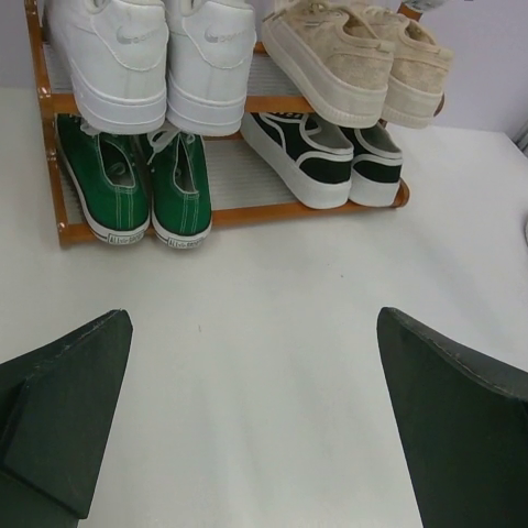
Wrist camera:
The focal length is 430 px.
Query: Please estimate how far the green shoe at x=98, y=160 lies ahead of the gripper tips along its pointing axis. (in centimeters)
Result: 29.9
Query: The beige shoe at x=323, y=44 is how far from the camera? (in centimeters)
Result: 45.9
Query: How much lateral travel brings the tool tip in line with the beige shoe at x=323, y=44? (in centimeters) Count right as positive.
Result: +7.5
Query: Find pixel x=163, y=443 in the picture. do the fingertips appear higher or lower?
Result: higher
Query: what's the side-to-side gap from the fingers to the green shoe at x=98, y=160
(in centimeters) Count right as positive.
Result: -16.6
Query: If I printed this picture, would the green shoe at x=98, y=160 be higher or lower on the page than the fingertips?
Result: higher
